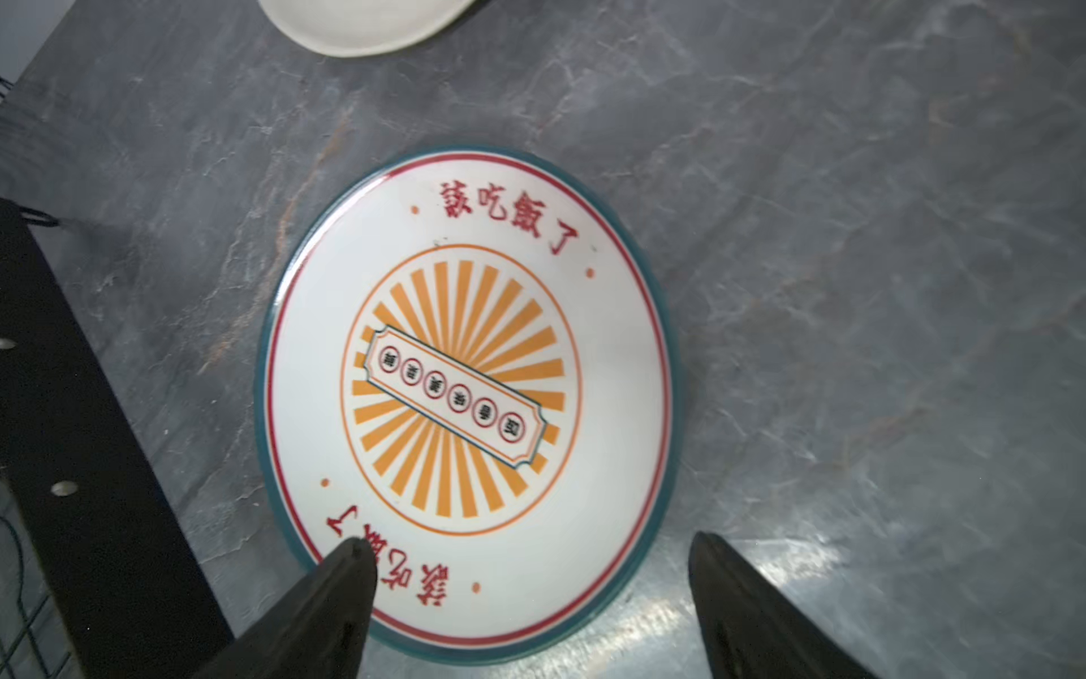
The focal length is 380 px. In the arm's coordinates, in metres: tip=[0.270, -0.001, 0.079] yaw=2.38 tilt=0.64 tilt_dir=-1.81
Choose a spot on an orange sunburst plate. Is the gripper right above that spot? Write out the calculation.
Orange sunburst plate: at (464, 399)
Where the gripper would land: (579, 483)
Error right in the image ≈ -0.054 m
Error up in the image ≈ 0.030 m
Image right, in the arm's axes = (cos(yaw), sin(yaw)) = (cos(2.38), sin(2.38)) = (-0.724, 0.690)
Image up, in the arm's axes = (-sin(yaw), cos(yaw)) = (-0.690, -0.724)
Move = error right × image right + error up × image up = -0.054 × (-0.724, 0.690) + 0.030 × (-0.690, -0.724) = (0.018, -0.059) m
New position = tip + move = (0.270, -0.001) + (0.018, -0.059) = (0.288, -0.060) m
Distance to move = √(0.018² + (-0.059)²) = 0.062 m
Lined up (within 0.02 m)? 0.062 ≥ 0.02, so no
